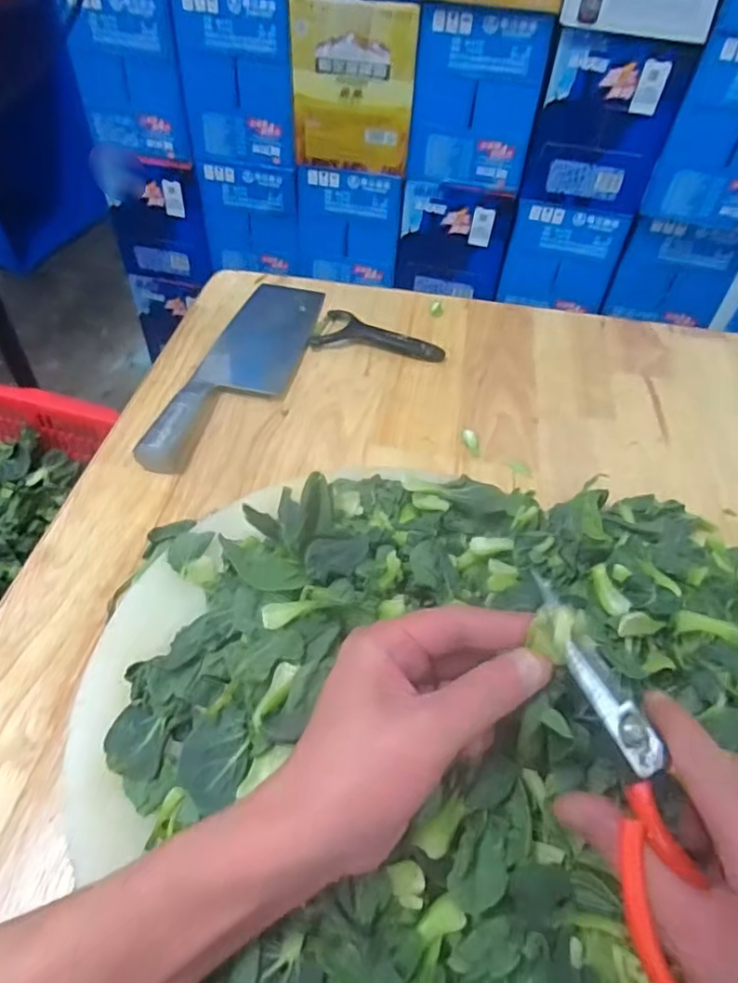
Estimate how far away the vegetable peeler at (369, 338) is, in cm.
66.2
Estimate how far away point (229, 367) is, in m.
0.61
